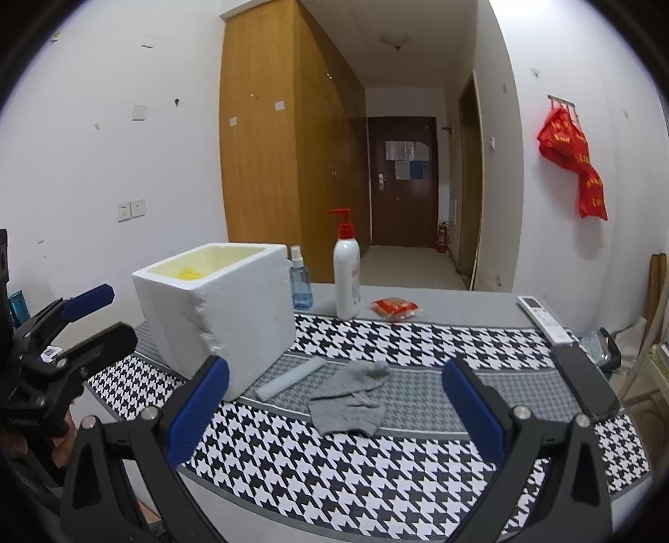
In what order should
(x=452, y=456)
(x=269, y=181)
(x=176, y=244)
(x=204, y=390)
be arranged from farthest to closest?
(x=269, y=181) → (x=176, y=244) → (x=452, y=456) → (x=204, y=390)

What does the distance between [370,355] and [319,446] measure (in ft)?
0.558

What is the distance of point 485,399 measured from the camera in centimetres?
7.1

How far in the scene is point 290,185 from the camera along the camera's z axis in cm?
144.4

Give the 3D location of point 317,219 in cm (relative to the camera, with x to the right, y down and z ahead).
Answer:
(-12.5, -45.7, 178.3)

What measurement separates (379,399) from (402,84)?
4094mm

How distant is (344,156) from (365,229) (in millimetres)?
1371

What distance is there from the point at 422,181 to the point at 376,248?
1.252 metres

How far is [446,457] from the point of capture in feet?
0.639

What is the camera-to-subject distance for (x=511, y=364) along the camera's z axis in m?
0.304

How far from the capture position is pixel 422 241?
3.748 meters

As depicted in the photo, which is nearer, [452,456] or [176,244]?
[452,456]

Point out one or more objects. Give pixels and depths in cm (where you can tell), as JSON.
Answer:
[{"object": "crumpled grey knitted sock", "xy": [351, 399], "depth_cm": 27.8}, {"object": "black-and-white houndstooth cloth", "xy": [376, 460], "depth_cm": 20.7}, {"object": "black phone", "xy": [586, 382]}, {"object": "small blue spray bottle", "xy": [301, 284], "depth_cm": 51.1}, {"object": "red packet", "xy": [395, 308], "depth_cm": 45.5}, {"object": "white foam bar", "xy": [291, 379], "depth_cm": 31.7}]

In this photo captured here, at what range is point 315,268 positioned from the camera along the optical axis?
180.5 centimetres

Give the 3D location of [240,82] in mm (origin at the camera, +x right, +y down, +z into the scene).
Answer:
(-635, -1355, 1233)

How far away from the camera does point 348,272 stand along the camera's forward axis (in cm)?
43.5

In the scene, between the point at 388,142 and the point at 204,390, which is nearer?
the point at 204,390

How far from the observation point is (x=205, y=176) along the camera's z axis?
1395mm
